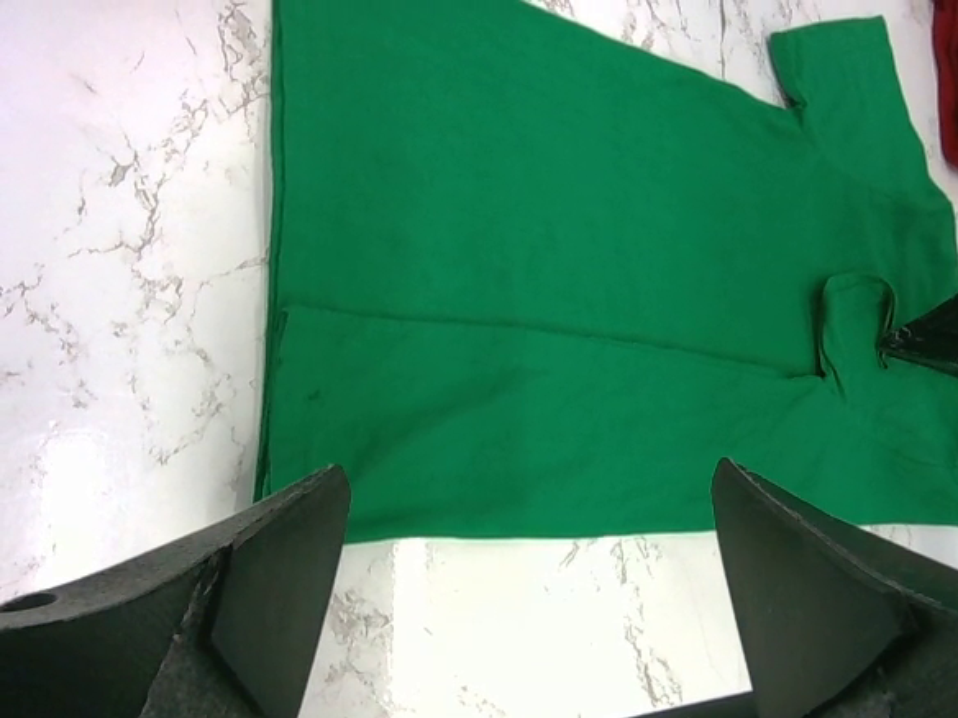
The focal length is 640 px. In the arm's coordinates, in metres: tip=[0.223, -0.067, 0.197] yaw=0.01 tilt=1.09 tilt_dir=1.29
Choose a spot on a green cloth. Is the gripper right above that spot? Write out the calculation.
Green cloth: at (578, 274)
Spot straight below the gripper: (349, 480)
Error right in the picture: about 0.132 m
Error up in the picture: about 0.124 m
Picture right, in the arm's axes = (cos(yaw), sin(yaw)) = (cos(0.01), sin(0.01)) = (1.000, 0.010)
Picture up, in the arm's axes = (-sin(yaw), cos(yaw)) = (-0.010, 1.000)
Move = error right * picture right + error up * picture up = 0.132 * (1.000, 0.010) + 0.124 * (-0.010, 1.000) = (0.131, 0.125) m
Goal = tip + move = (0.223, -0.067) + (0.131, 0.125) = (0.354, 0.058) m
Length of the move = sqrt(0.131^2 + 0.125^2) = 0.181 m
Lined up (within 0.02 m)? 0.181 >= 0.02, so no
